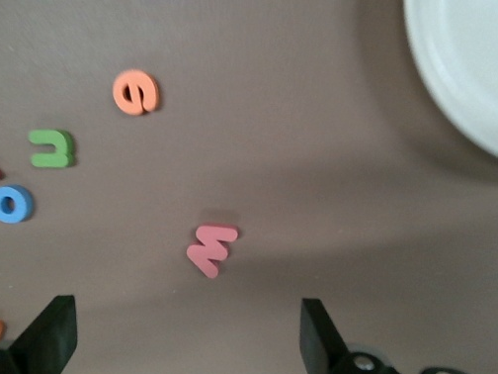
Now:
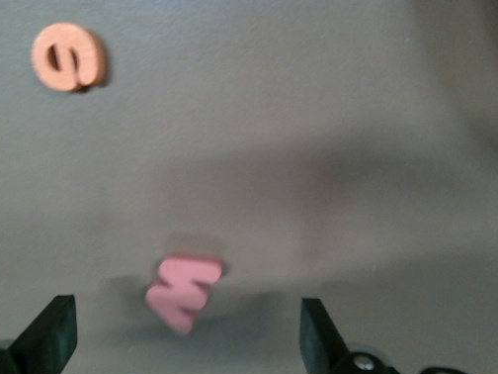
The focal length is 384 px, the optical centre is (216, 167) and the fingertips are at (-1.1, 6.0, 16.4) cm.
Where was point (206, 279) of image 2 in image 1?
[227, 239]
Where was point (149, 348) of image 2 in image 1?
[188, 289]
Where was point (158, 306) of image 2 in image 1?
[194, 258]
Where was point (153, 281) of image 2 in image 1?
[191, 241]
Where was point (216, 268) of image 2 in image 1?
[234, 232]
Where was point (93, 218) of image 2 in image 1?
[150, 199]
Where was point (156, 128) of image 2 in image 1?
[194, 139]
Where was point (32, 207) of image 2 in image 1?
[107, 193]
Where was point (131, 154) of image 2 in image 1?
[177, 157]
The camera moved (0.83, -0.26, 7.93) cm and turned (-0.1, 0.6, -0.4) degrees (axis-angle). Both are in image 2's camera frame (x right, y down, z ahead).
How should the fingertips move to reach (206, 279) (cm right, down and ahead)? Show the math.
Same point in image 1: (227, 239)
Lens distortion: small
With the camera's turn undone = (227, 239) rotated by (0.1, -0.6, 0.4) degrees = (222, 238)
Parallax in y = 238 - 279 = -41 px
Pixels from centre = 238 - 167 = 71 px
Depth = (focal length × move down - pixels from centre × move ahead) / parallax = (384 × (-0.26) - 71 × 7.93) / (-41) = (-99.84 - 563.03) / (-41) = -662.87 / (-41) = 16.2 cm
Right of the camera = (x - centre x) × depth / focal length = (206 - 216) × 16.2 / 384 = -0.4 cm
Down from the camera = (y - centre y) × depth / focal length = (279 - 167) × 16.2 / 384 = 4.7 cm
From the fingertips = (right, down, depth) - fingertips = (-0.4, 4.7, 16.2) - (-1.1, 6.0, 16.4) = (0.7, -1.3, -0.2) cm
Between the fingers? maybe
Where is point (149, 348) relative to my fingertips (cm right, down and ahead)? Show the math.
Same point in image 1: (188, 289)
Lens distortion: small
With the camera's turn undone = (188, 289) rotated by (0.1, -0.6, 0.4) degrees = (183, 288)
Parallax in y = 288 - 348 = -60 px
Pixels from centre = 288 - 167 = 121 px
Depth = (focal length × move down - pixels from centre × move ahead) / parallax = (384 × (-0.26) - 121 × 7.93) / (-60) = (-99.84 - 959.53) / (-60) = -1059.37 / (-60) = 17.7 cm
Right of the camera = (x - centre x) × depth / focal length = (149 - 216) × 17.7 / 384 = -3.1 cm
Down from the camera = (y - centre y) × depth / focal length = (348 - 167) × 17.7 / 384 = 8.3 cm
From the fingertips = (right, down, depth) - fingertips = (-3.1, 8.3, 17.7) - (-1.1, 6.0, 16.4) = (-2.0, 2.3, 1.3) cm
Between the fingers? no
